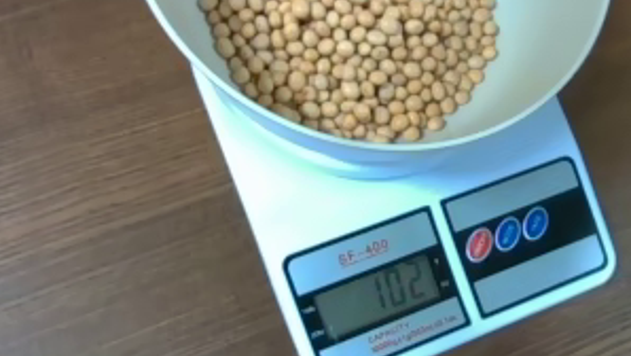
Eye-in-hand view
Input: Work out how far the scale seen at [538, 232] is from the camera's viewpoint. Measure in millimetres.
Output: The depth is 300 millimetres.
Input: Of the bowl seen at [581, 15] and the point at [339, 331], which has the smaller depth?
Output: The bowl seen at [581, 15] is nearer.
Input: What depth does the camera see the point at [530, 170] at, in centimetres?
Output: Around 30.4 centimetres.
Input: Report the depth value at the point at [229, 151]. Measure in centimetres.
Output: I'd estimate 29.9 centimetres.
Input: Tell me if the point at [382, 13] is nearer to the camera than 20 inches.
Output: Yes.
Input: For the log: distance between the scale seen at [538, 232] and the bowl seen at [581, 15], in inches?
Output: Just about 3.9 inches.
